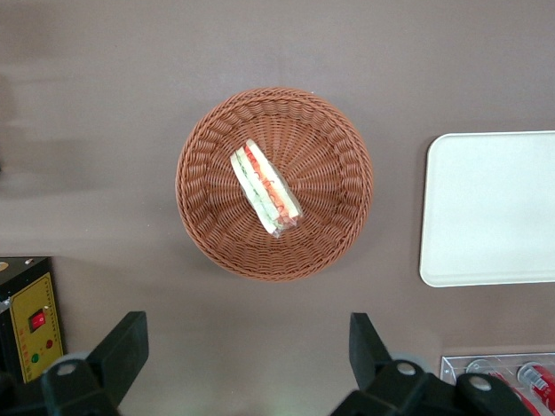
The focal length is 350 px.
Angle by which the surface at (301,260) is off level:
56°
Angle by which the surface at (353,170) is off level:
63°
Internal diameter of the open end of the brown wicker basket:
27.3cm
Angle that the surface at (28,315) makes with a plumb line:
2°
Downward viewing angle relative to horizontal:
77°
